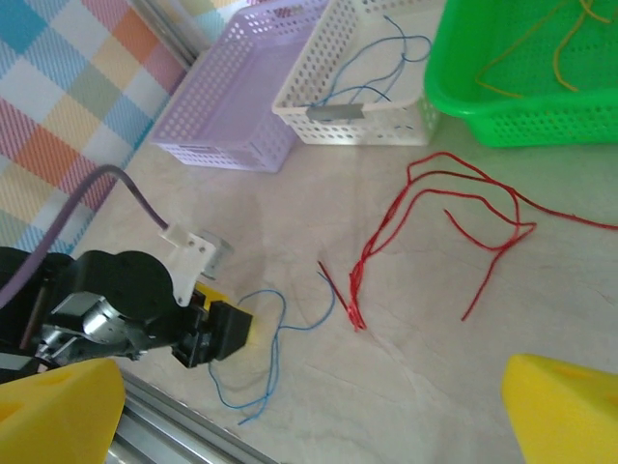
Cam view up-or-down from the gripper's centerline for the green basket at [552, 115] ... Up.
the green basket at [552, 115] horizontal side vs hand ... Right.
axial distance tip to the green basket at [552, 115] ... 27.3 cm.
